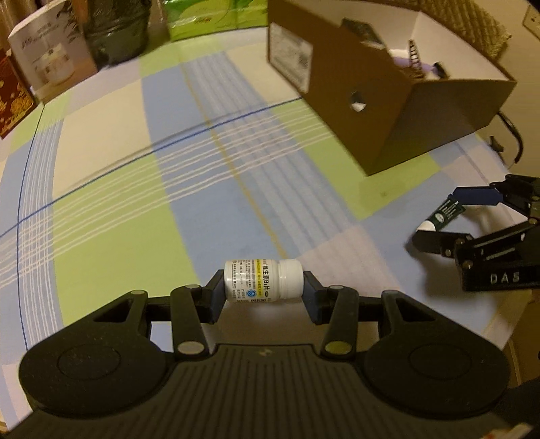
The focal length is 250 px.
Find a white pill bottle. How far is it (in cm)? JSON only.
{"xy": [250, 279], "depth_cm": 13.5}
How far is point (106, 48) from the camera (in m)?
0.30
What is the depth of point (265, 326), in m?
0.18
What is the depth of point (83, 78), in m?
0.33
